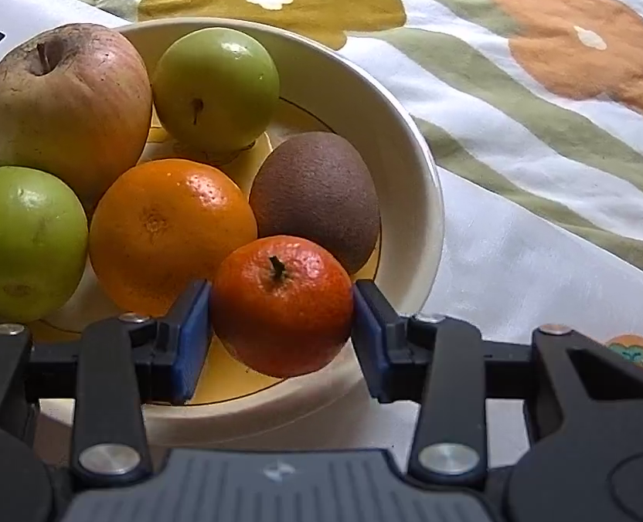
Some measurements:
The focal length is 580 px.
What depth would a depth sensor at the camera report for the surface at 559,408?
7.3 cm

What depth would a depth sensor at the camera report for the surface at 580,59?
62.4 cm

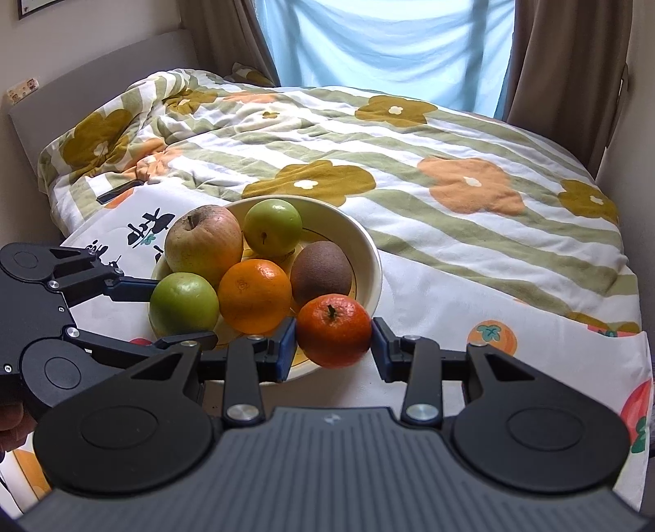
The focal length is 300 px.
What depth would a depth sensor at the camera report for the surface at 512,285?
46.7 cm

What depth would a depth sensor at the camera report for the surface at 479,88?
116.3 cm

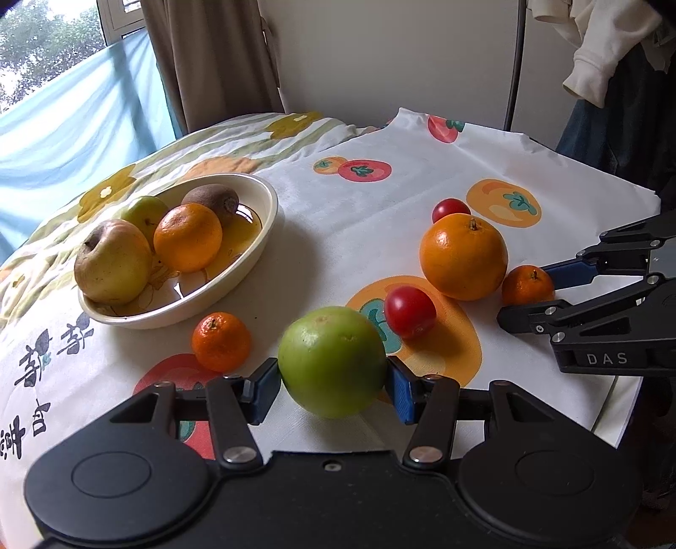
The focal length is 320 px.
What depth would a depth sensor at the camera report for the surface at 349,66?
93.7 cm

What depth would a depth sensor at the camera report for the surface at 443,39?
63.0 cm

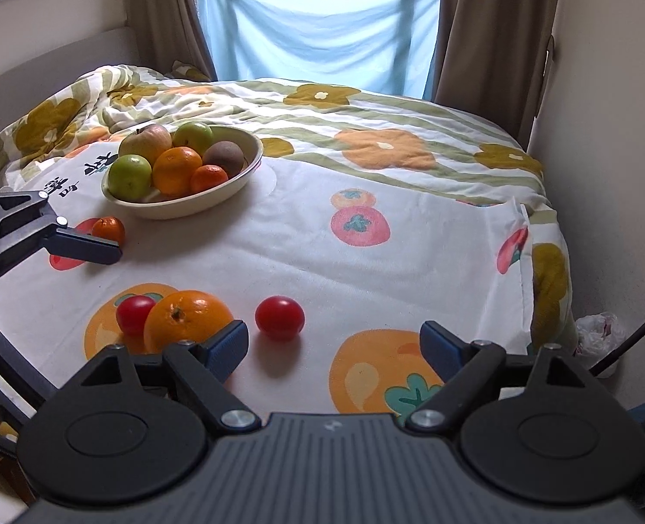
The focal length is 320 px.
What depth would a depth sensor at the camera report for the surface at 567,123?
81.5 cm

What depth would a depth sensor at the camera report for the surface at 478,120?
107.9 cm

